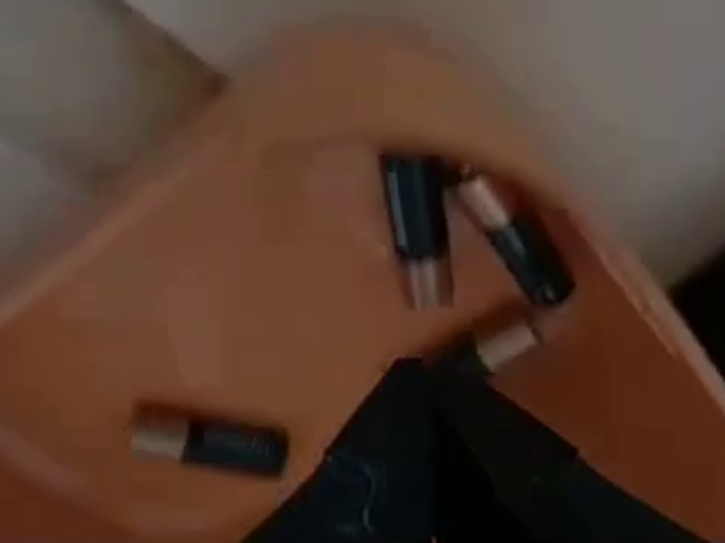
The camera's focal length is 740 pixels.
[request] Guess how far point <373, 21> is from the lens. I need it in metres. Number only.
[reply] 0.158
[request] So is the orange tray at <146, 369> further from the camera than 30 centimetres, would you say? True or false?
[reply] false
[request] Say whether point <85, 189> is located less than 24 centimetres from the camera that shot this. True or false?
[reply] true
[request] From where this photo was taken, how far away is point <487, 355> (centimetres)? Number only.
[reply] 20.1
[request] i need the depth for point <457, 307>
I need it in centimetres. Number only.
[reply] 19.8
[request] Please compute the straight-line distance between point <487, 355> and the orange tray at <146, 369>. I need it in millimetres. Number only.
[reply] 95
